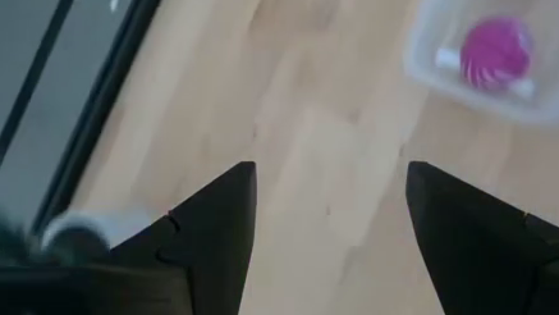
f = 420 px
1. does the magenta ball fall within 10 centimetres of gripper tips
(Y/N)
N
